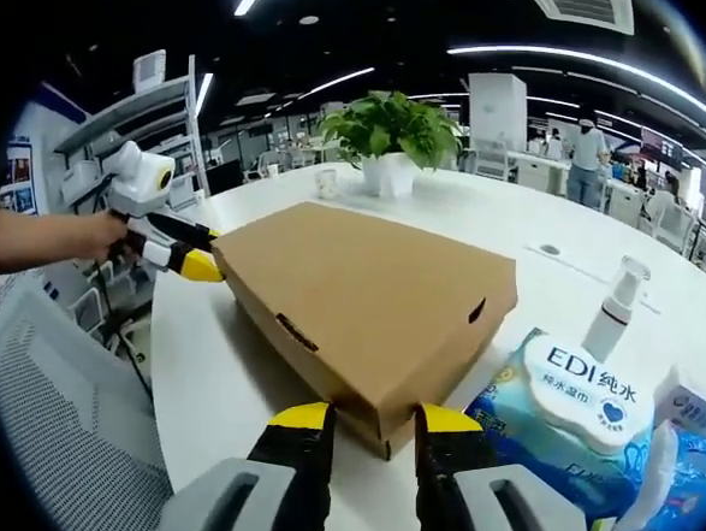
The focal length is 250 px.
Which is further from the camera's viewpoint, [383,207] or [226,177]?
[226,177]

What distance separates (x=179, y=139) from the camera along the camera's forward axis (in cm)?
149.2

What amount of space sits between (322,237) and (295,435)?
0.169 meters

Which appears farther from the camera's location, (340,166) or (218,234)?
(340,166)

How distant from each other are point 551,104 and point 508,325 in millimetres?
6781

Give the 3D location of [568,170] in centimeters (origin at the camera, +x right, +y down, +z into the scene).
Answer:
(250.4, -122.5, 206.2)

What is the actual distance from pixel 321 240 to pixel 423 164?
0.507 m

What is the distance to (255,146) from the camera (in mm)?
5634

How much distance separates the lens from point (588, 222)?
0.484m

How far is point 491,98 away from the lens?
3.810 metres

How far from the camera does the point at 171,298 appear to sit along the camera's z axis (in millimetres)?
356

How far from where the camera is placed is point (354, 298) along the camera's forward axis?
14.1cm

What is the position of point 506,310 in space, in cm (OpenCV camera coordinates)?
(11.1, 3.1, 15.8)

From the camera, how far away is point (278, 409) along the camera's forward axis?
17.7 centimetres

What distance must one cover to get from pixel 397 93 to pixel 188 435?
729 mm

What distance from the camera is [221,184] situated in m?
2.303

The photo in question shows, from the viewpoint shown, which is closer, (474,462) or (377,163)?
(474,462)

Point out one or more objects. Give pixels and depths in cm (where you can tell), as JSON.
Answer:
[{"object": "spray bottle", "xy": [612, 314]}, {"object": "mesh chair", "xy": [49, 435]}, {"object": "box", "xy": [362, 290], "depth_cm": 14.5}, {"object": "small carton", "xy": [693, 405]}]
